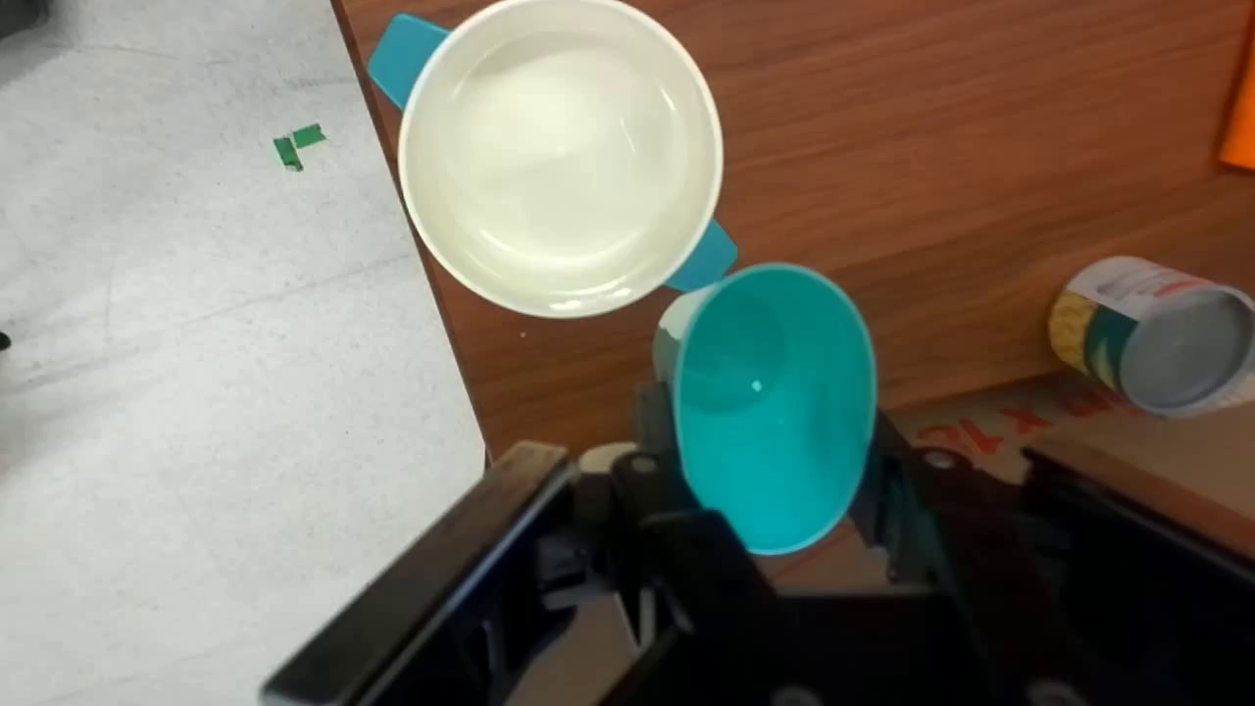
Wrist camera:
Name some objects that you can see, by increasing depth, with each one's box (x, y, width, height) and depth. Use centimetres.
1. white pot: [398, 0, 325, 318]; 32.7 cm
2. tin can: [1048, 257, 207, 159]; 32.7 cm

